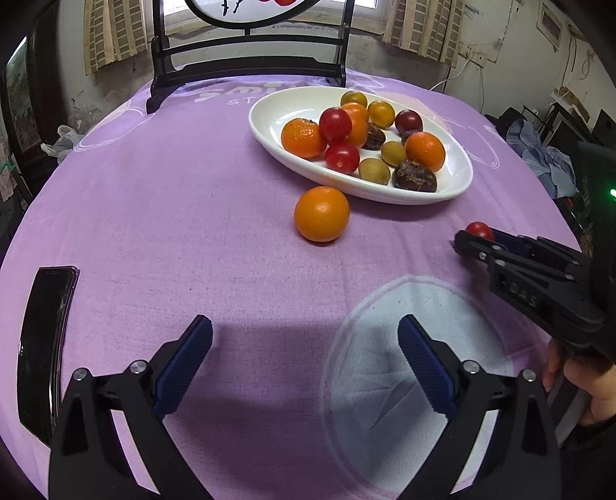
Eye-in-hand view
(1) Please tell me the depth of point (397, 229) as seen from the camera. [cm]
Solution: 18.2
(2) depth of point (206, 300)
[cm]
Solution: 13.6
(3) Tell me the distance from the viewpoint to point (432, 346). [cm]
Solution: 8.2
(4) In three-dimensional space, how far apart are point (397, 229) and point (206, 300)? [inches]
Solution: 6.0
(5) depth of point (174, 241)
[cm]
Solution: 15.7
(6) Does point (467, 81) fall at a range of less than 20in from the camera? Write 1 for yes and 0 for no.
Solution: 0
